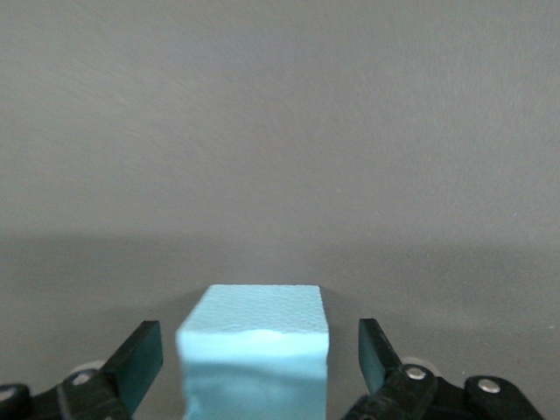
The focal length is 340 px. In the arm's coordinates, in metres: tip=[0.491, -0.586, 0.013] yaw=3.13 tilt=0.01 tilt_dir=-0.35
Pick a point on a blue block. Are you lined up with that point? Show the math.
Blue block: pixel (254, 341)
Going straight down, the gripper lands at: (261, 341)
Gap right in the picture ≈ 0.000 m
Gap up in the picture ≈ 0.015 m
Picture right, in the arm's axes = (cos(yaw), sin(yaw)) = (cos(3.13), sin(3.13)) = (-1.000, 0.012)
Picture up, in the arm's axes = (-sin(yaw), cos(yaw)) = (-0.012, -1.000)
Move = gap right * picture right + gap up * picture up = 0.000 * (-1.000, 0.012) + 0.015 * (-0.012, -1.000) = (0.000, -0.015) m
Goal = tip + move = (0.491, -0.586) + (0.000, -0.015) = (0.491, -0.601) m
Distance to move = sqrt(0.000^2 + (-0.015)^2) = 0.015 m
Lined up (within 0.02 m)? 0.015 < 0.02, so yes
